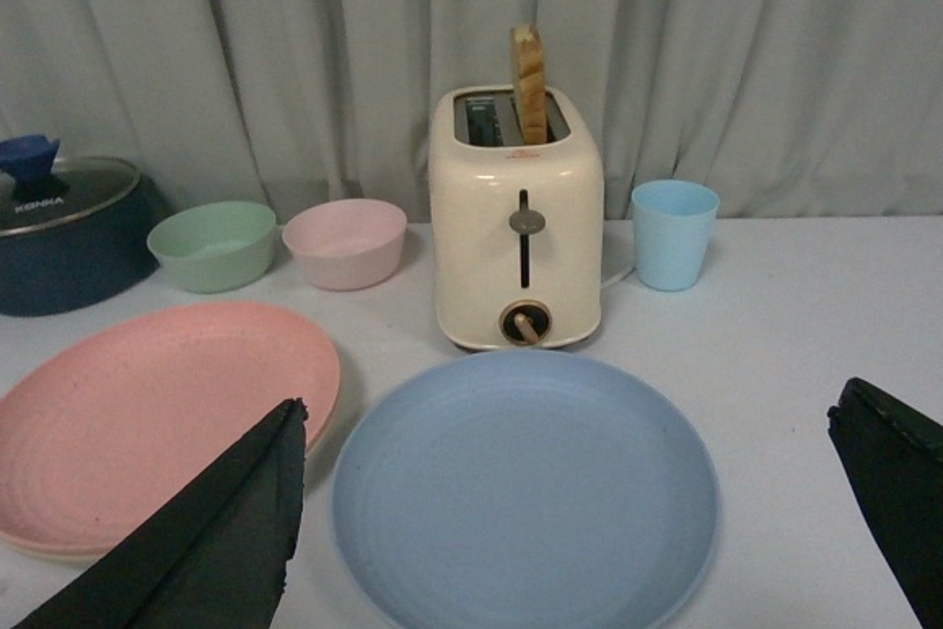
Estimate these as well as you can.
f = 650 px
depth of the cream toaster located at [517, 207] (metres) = 0.447
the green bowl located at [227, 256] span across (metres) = 0.104
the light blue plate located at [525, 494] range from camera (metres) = 0.399
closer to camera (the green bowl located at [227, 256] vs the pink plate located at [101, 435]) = pink plate
